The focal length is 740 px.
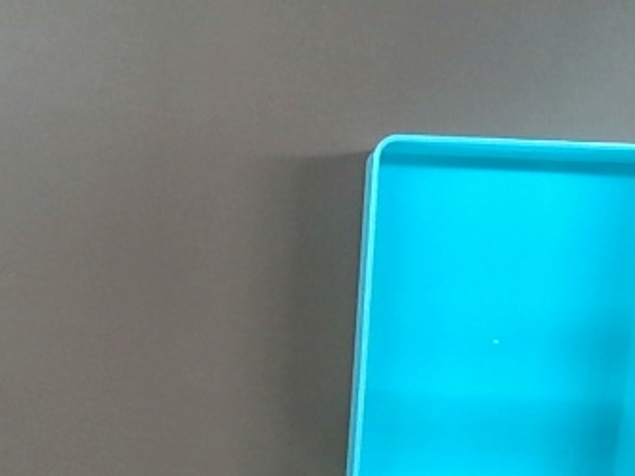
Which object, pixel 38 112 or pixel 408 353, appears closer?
pixel 38 112

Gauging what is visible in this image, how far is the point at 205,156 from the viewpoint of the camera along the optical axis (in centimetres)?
56.6

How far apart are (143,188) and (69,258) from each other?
0.082m

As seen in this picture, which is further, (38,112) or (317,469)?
(317,469)

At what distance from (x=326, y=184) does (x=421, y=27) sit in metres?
0.137

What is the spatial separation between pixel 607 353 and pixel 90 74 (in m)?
0.465

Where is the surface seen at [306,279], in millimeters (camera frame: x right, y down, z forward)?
(-10, 33, 583)

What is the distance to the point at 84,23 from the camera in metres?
0.547

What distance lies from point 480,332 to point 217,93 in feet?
0.922

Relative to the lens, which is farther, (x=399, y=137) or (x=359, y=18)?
(x=359, y=18)

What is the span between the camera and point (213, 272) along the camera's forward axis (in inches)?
22.73

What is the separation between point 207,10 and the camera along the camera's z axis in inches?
21.75

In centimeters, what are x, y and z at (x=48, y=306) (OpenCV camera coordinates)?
(-21.6, 5.5, 57.1)

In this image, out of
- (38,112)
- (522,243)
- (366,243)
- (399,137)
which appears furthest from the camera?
(522,243)

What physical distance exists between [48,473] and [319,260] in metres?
0.288

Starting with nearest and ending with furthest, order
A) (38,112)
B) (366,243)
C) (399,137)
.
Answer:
(399,137), (366,243), (38,112)

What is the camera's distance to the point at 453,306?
594 mm

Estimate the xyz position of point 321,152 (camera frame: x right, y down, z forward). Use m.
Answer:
(0.002, -0.065, 0.572)

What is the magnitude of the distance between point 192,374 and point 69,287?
0.121 metres

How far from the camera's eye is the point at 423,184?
1.902 feet

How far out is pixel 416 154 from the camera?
0.568m

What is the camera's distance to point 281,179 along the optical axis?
1.878ft

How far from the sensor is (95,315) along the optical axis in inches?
22.63
